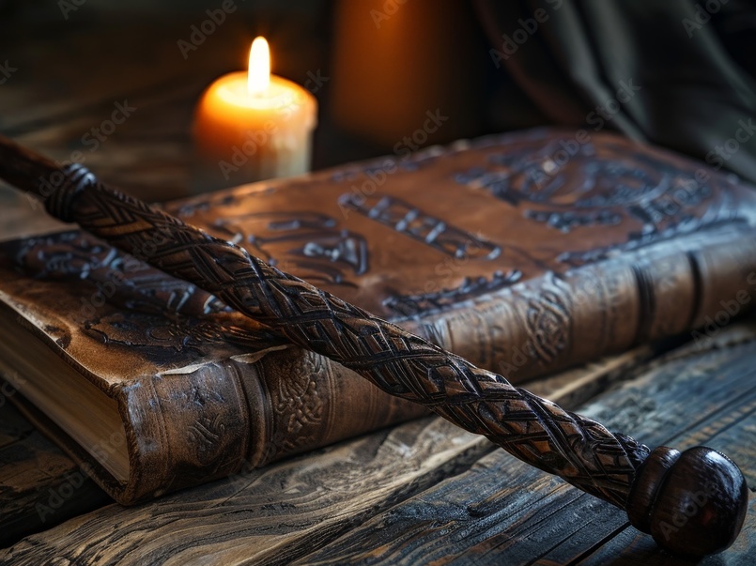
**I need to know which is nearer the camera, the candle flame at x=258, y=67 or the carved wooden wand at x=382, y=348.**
The carved wooden wand

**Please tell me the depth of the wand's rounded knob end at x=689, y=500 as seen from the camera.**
43.5 centimetres

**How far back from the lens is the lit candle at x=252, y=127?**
63.3 centimetres

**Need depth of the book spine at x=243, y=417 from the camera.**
47.8 centimetres

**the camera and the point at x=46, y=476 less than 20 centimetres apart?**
Nope

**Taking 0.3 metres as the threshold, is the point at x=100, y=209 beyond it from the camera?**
Yep

